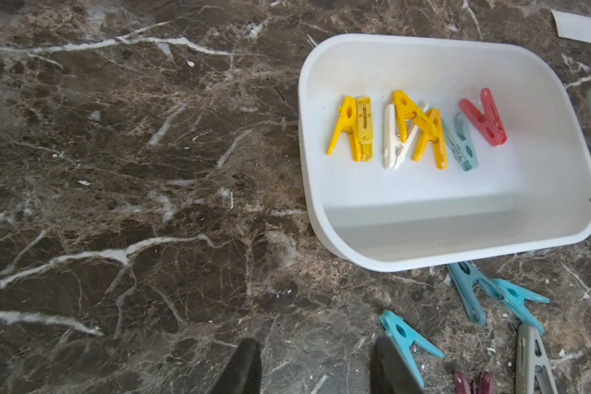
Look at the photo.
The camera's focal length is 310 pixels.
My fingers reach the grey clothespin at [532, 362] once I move 18 centimetres right, 15 centimetres down and 10 centimetres forward.
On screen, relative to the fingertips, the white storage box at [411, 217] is higher.
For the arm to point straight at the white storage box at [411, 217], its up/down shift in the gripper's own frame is 6 centimetres down.
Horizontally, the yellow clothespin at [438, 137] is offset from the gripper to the right.
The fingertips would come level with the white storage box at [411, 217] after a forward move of 17 centimetres.
